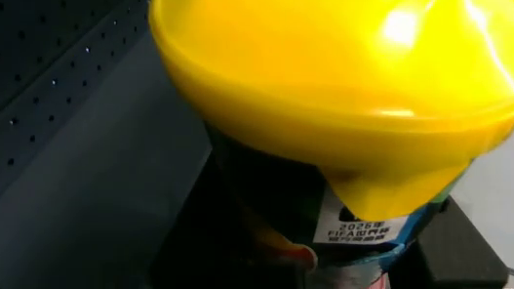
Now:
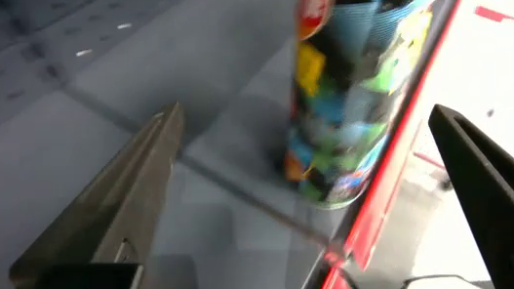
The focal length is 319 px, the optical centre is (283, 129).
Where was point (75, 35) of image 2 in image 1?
out of view
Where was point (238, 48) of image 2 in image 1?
[167, 142]
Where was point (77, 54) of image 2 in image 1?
out of view
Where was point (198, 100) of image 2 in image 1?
[132, 229]
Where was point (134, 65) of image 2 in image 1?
[40, 202]
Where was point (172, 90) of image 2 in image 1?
[96, 224]
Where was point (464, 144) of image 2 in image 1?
on the gripper
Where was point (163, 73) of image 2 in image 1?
[81, 203]
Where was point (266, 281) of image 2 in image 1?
out of view
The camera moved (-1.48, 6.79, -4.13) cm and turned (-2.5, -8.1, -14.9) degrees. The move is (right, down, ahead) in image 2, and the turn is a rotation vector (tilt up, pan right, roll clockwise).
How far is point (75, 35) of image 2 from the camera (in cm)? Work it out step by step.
Match in image 1: out of view, so can't triangulate
Depth by eye ≈ 32.0 cm
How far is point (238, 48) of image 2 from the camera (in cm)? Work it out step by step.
Match in image 1: (167, 142)
Lens distortion: small
Without the rotation = (167, 142) rotated by (2.5, 8.1, 14.9) degrees = (218, 105)
Parallax in y = 105 - 48 = 57 px
Pixels from centre = 105 - 129 = -24 px
Depth = (focal length × move down - pixels from centre × move ahead) / parallax = (319 × 6.79 - (-24) × (-4.13)) / 57 = (2166.01 - 99.12) / 57 = 2066.89 / 57 = 36.3 cm
